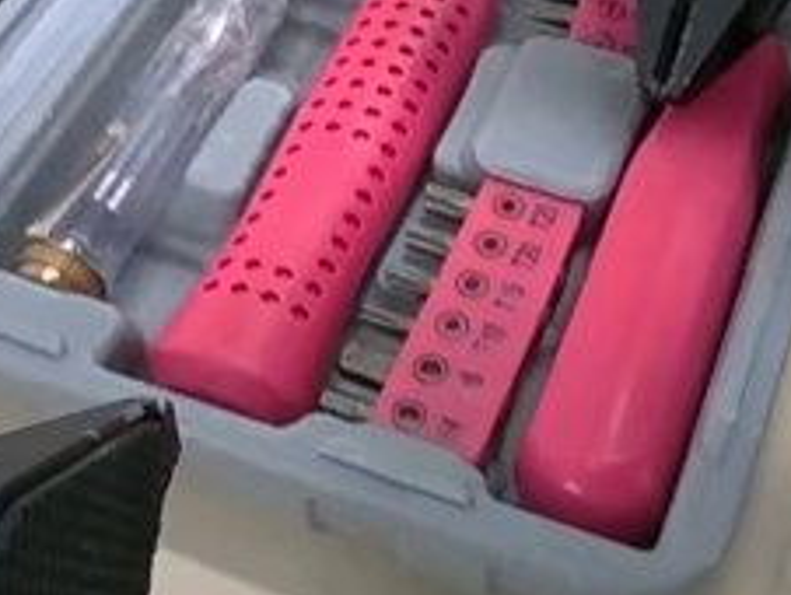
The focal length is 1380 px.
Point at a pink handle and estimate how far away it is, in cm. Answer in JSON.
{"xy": [617, 411], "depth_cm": 18.3}
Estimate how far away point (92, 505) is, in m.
0.085
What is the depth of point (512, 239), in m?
0.204
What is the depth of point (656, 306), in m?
0.192
